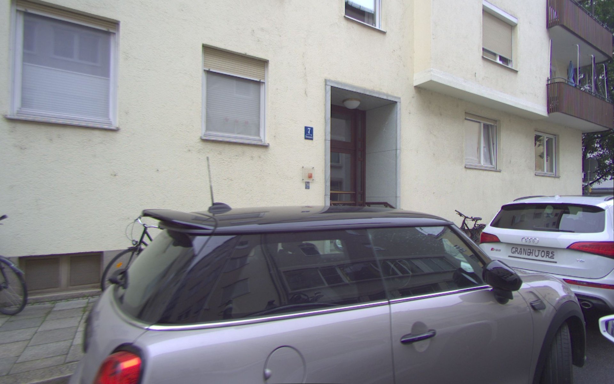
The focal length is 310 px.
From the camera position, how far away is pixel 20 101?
4211 mm

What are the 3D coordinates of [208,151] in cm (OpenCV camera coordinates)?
(-170, -69, 527)

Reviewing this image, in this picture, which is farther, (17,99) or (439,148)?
(439,148)

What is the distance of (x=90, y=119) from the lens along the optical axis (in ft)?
14.9

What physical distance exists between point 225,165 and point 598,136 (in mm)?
18346

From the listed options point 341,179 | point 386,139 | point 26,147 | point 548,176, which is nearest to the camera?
point 26,147

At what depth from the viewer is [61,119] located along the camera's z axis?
4.31 metres

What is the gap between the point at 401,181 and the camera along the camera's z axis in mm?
7630

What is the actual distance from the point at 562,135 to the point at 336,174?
9.75m

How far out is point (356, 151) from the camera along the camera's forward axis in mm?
8490

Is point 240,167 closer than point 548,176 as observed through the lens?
Yes

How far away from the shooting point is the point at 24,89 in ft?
13.9

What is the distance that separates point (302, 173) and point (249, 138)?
1.20m

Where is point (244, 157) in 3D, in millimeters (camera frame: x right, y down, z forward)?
(-1147, -626, 5589)

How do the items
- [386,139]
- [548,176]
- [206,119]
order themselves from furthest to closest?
[548,176], [386,139], [206,119]

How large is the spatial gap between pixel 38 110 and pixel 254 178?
3131 mm

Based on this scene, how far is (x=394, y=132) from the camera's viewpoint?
750 centimetres

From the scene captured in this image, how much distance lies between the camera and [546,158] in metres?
12.3

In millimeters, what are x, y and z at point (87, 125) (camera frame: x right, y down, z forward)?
(-3122, -928, 4421)

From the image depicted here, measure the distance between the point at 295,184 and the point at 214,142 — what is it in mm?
1686

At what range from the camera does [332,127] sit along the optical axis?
9541 millimetres

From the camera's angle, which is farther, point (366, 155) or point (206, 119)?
point (366, 155)

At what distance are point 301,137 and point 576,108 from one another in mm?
10743
